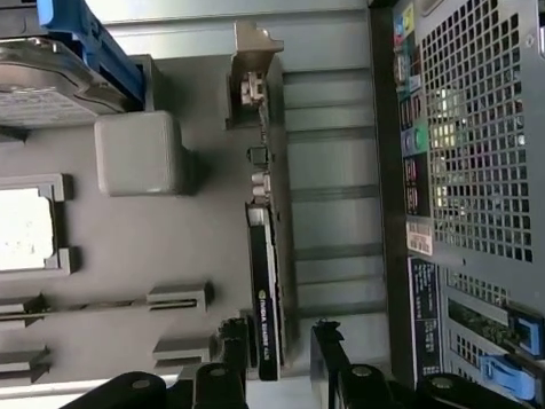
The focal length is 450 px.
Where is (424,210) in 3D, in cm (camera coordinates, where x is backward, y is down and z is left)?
(-26.5, 0.3, -8.8)

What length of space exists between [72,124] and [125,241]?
0.081 metres

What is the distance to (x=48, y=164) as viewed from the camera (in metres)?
0.288

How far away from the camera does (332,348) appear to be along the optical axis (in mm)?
127

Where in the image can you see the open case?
[496,154]

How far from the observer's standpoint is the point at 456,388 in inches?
3.97

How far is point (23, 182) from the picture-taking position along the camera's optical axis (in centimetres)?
27.8

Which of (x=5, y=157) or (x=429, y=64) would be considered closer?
(x=429, y=64)

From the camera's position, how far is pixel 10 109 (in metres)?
0.221

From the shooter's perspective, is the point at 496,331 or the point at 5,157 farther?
the point at 5,157

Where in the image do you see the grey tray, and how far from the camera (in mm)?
(119, 257), 293 mm

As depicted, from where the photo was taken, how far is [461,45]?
20.8 centimetres

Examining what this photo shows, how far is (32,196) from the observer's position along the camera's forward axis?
0.276 m

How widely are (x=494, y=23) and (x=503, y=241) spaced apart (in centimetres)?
8.8

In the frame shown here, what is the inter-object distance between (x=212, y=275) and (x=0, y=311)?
0.131 metres

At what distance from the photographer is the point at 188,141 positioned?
0.967 ft

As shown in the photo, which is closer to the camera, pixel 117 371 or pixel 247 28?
pixel 247 28

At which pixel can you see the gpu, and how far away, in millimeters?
[266,269], 224 millimeters

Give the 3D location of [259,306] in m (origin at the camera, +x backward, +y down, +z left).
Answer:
(-0.226, 0.051, 0.007)

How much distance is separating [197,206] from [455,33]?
17.8cm
